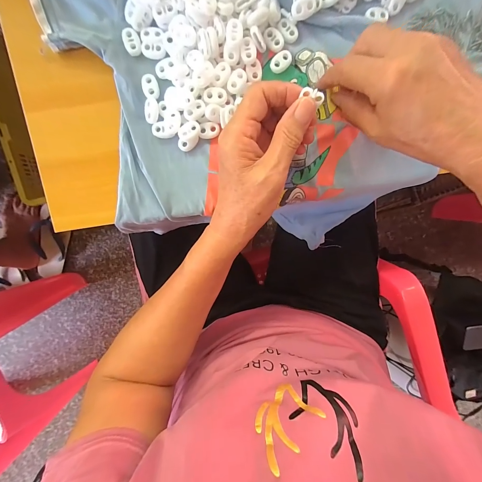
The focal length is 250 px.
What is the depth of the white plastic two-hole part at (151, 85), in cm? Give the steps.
Endpoints: (149, 73), (154, 98)
Actual size ~ 2.5 cm
Size in the image = sqrt((154 - 149)**2 + (98 - 73)**2) = 25 px
Depth = focal length * actual size / size in the image = 250 * 2.5 / 25 = 25.0 cm
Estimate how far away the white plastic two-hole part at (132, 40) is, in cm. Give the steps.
Endpoints: (127, 27), (137, 56)
Actual size ~ 2.9 cm
Size in the image = sqrt((137 - 127)**2 + (56 - 27)**2) = 31 px
Depth = focal length * actual size / size in the image = 250 * 2.9 / 31 = 23.4 cm
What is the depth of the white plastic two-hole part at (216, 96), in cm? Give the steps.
Endpoints: (202, 96), (227, 96)
Actual size ~ 2.4 cm
Size in the image = 227 - 202 = 25 px
Depth = focal length * actual size / size in the image = 250 * 2.4 / 25 = 24.0 cm
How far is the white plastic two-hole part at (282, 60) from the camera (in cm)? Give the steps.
Endpoints: (271, 71), (290, 52)
Actual size ~ 2.6 cm
Size in the image = sqrt((290 - 271)**2 + (71 - 52)**2) = 27 px
Depth = focal length * actual size / size in the image = 250 * 2.6 / 27 = 24.1 cm
